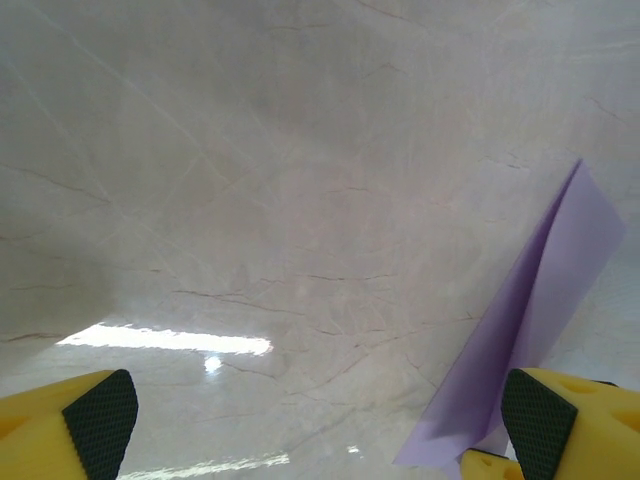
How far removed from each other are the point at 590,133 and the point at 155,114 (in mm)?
221

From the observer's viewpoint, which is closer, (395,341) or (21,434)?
(21,434)

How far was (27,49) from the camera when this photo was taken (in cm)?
8.1

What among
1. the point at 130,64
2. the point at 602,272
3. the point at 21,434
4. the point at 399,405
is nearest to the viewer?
the point at 21,434

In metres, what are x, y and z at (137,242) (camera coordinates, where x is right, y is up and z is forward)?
(-0.048, 0.000, 0.106)

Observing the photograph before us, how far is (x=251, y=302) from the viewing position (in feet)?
0.433

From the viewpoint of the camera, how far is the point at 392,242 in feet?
0.518

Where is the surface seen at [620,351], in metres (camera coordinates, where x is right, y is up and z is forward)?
(0.299, -0.108, 0.379)

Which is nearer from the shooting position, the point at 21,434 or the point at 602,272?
the point at 21,434

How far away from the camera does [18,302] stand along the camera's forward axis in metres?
0.096

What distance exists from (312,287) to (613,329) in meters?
0.339

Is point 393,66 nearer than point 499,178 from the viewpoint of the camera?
Yes

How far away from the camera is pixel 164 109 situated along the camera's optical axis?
98mm

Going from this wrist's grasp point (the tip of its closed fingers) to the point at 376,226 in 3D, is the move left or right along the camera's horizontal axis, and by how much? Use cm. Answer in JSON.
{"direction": "right", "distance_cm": 2.3}

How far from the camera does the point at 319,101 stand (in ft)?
0.392

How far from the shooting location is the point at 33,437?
63 millimetres

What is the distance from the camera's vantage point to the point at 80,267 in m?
0.100

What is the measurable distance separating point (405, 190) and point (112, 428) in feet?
0.393

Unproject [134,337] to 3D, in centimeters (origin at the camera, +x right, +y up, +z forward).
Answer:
(-5.3, -2.8, 11.4)

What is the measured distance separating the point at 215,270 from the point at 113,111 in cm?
5.2

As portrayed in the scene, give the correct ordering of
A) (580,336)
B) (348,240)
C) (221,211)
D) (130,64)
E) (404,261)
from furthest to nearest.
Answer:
(580,336) > (404,261) > (348,240) > (221,211) > (130,64)

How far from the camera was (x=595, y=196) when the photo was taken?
23.9cm

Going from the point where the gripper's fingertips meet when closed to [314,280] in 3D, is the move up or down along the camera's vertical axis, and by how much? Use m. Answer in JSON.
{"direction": "up", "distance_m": 0.021}

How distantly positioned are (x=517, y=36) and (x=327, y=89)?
9.2 cm

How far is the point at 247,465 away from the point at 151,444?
0.149 feet

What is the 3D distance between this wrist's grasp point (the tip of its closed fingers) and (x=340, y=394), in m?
0.088

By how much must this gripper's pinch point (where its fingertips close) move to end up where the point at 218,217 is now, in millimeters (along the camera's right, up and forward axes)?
(-29, 42, 23)
